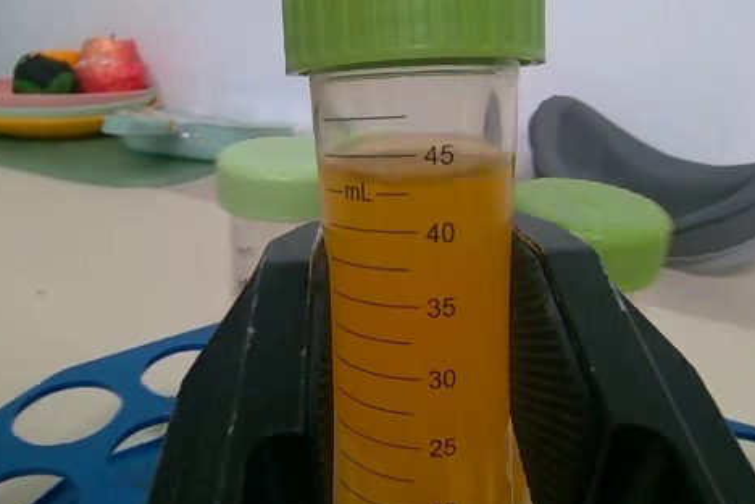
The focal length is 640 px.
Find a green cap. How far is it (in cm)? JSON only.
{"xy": [405, 5], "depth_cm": 6.8}
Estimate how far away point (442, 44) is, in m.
0.069
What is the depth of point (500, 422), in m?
0.085
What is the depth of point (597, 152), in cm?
46.6
